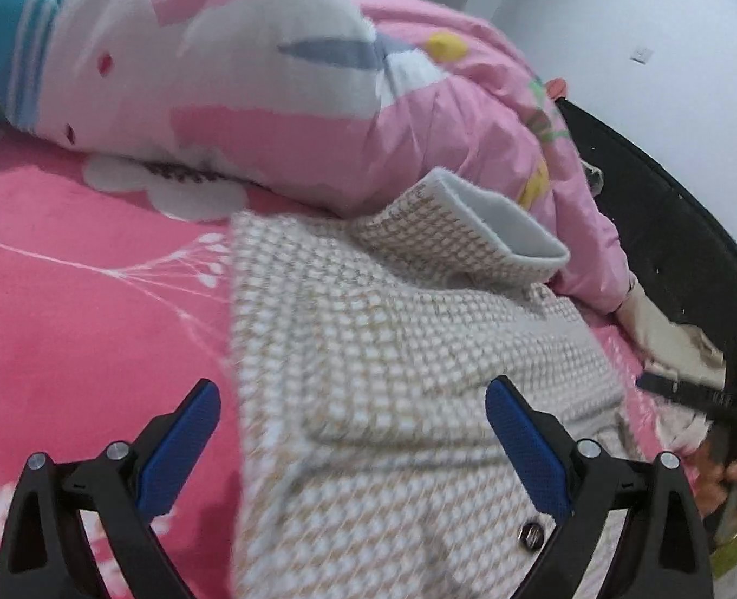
Determine the distance from the bunched pink quilt @ x=254, y=81 to point x=110, y=415. Use cm. Answer: ~23.6 cm
How far away from the viewer does the beige-and-white checked fleece jacket @ x=384, y=357 sit, in cm? Answer: ~19.7 cm
How far does the bunched pink quilt @ x=254, y=81 lie from the point of view of this shot, in cm? Answer: ~19.4 cm
Which of point x=330, y=238 and point x=388, y=575 is the camera farther from? Answer: Point x=330, y=238
What's the distance to point x=331, y=147 from the camera position, in cm? Answer: ~24.5 cm
What's the depth of point x=214, y=252 in this frame, in cm? Answer: ~24.4 cm
Measure the beige-and-white checked fleece jacket @ x=384, y=357 to point x=225, y=551, straight line. Use cm. Answer: ~14.1 cm
Depth to point x=199, y=341, please. Use cm. Answer: ~18.4 cm
